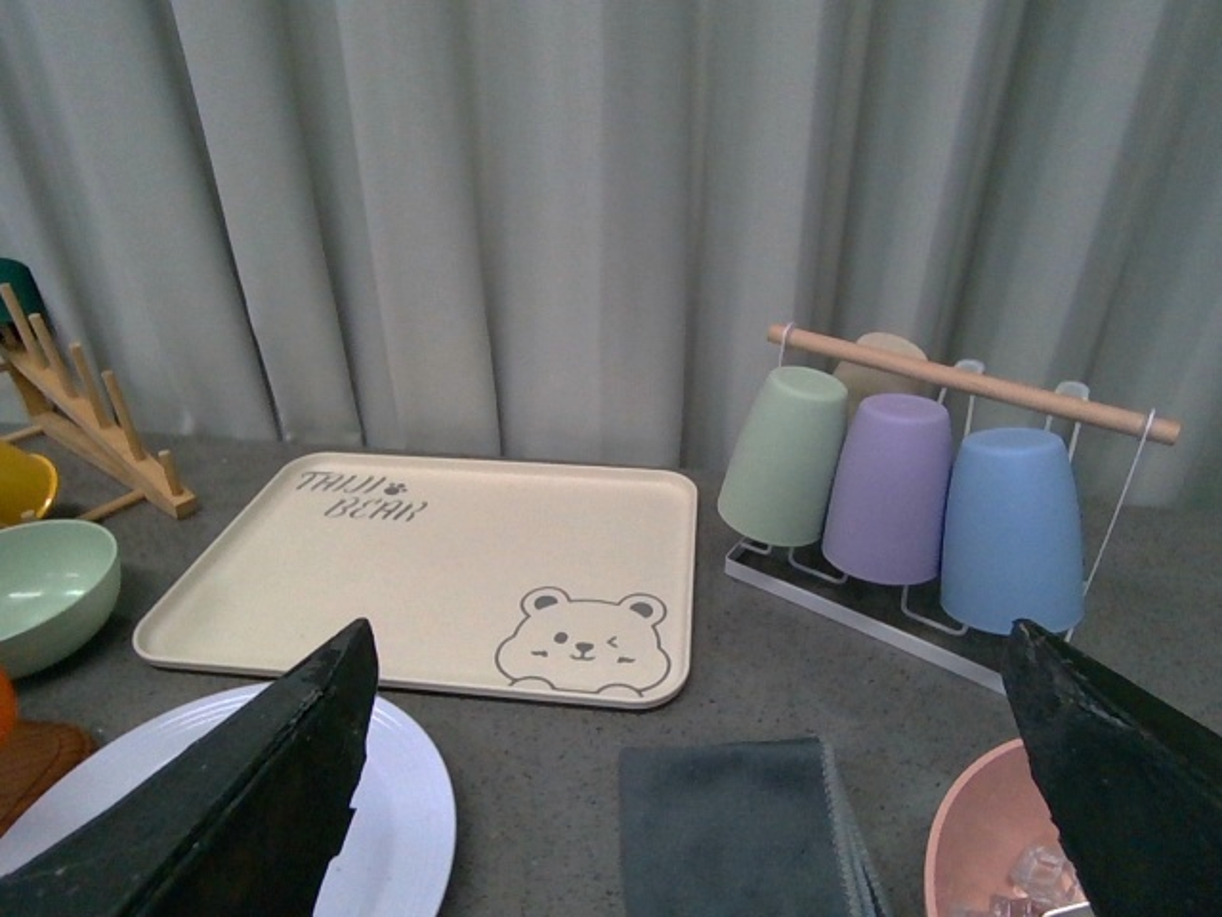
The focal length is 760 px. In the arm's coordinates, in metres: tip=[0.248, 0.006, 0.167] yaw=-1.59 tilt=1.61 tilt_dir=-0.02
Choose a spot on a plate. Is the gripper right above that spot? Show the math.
Plate: pixel (392, 864)
Going straight down, the gripper lands: below the image
Gap right in the image ≈ -0.121 m
Gap up in the image ≈ 0.152 m
Image right, in the arm's axes = (cos(yaw), sin(yaw)) = (cos(-1.59), sin(-1.59)) = (-0.019, -1.000)
Image up, in the arm's axes = (-sin(yaw), cos(yaw)) = (1.000, -0.019)
Move = gap right × image right + gap up × image up = -0.121 × (-0.019, -1.000) + 0.152 × (1.000, -0.019) = (0.154, 0.118) m
Target = tip + move = (0.248, 0.006) + (0.154, 0.118) = (0.402, 0.124) m
Distance to move = √(0.154² + 0.118²) = 0.194 m
Lined up (within 0.02 m)? 0.194 ≥ 0.02, so no
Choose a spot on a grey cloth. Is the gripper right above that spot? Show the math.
Grey cloth: pixel (736, 830)
Going straight down, the gripper lands: below the image
Gap right in the image ≈ 0.046 m
Gap up in the image ≈ 0.175 m
Image right, in the arm's axes = (cos(yaw), sin(yaw)) = (cos(-1.59), sin(-1.59)) = (-0.019, -1.000)
Image up, in the arm's axes = (-sin(yaw), cos(yaw)) = (1.000, -0.019)
Move = gap right × image right + gap up × image up = 0.046 × (-0.019, -1.000) + 0.175 × (1.000, -0.019) = (0.174, -0.049) m
Target = tip + move = (0.248, 0.006) + (0.174, -0.049) = (0.422, -0.043) m
Distance to move = √(0.174² + (-0.049)²) = 0.181 m
Lined up (within 0.02 m)? 0.181 ≥ 0.02, so no
